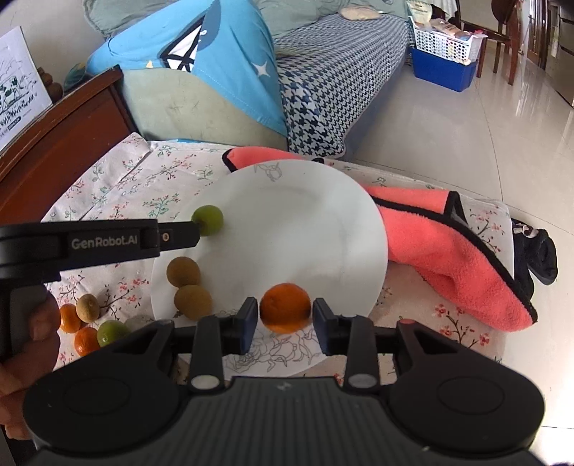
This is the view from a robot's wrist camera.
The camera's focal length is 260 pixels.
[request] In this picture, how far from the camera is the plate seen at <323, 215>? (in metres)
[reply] The plate seen at <323, 215> sits about 0.223 m away.
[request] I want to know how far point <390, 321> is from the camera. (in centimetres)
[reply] Close to 17.8 cm.
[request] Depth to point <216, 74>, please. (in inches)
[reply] Roughly 11.3 in.
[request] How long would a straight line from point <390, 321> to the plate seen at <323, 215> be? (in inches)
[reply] Around 4.0 in.
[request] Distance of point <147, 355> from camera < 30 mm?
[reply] Nope.
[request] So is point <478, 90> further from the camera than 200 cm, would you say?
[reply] Nope.
